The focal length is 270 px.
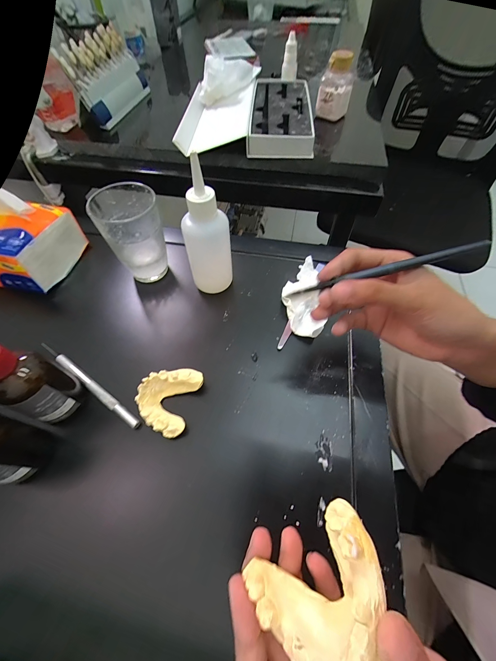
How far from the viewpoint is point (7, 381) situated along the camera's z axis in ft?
0.64

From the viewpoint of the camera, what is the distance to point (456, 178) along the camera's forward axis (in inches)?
37.36

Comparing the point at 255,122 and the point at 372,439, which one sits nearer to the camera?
the point at 372,439

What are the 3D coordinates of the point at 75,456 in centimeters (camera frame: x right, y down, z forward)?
(-16.7, 12.1, 26.0)

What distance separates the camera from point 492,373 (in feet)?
0.74

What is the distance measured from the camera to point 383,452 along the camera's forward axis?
0.23m

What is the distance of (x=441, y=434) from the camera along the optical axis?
40.0cm

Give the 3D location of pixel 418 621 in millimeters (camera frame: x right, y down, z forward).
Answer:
(175, 299, 276)

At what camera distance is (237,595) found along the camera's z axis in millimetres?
134

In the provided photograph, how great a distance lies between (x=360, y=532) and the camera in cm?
11.9

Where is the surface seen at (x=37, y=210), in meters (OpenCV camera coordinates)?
(-0.242, -0.138, 0.310)

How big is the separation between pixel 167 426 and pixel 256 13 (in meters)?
1.34

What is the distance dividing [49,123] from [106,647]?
66.4cm

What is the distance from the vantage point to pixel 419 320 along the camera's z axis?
20.0cm

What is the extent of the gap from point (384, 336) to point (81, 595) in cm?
33.6

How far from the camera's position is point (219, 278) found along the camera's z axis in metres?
0.31

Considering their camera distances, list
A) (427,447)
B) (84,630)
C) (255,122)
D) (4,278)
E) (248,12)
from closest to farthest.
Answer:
1. (84,630)
2. (4,278)
3. (255,122)
4. (427,447)
5. (248,12)

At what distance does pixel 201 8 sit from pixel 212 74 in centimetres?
119.2

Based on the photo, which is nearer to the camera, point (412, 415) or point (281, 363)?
point (281, 363)

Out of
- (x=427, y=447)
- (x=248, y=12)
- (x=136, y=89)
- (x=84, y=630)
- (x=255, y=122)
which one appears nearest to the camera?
(x=84, y=630)

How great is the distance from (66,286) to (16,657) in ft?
1.11

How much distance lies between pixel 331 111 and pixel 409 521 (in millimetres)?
632

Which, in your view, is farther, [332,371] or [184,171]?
[184,171]
